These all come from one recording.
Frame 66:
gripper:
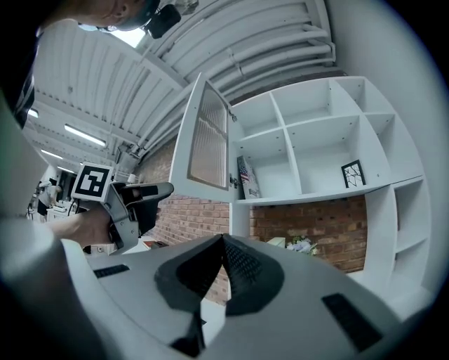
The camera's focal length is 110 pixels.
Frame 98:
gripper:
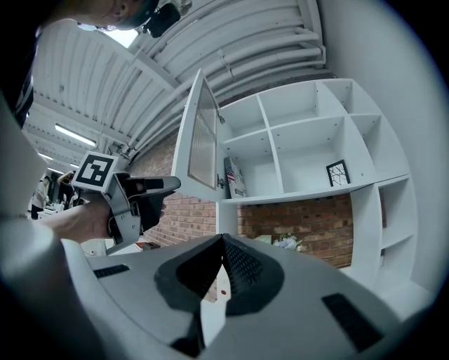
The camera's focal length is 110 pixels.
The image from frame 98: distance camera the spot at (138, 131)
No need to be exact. Approximately 145 cm.
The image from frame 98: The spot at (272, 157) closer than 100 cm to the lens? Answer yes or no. Yes
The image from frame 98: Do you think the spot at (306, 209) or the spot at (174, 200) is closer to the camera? Should be the spot at (306, 209).
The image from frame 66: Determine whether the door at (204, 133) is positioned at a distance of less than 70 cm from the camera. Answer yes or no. Yes
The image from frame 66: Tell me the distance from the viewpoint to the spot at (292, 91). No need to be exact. Close to 47 cm.
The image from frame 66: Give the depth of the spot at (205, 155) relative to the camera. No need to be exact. About 36 cm.
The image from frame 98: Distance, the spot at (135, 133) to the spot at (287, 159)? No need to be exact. Roughly 231 cm.
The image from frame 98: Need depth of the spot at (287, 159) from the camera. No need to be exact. Approximately 60 cm.
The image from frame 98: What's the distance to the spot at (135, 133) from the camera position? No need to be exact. The depth is 149 cm.
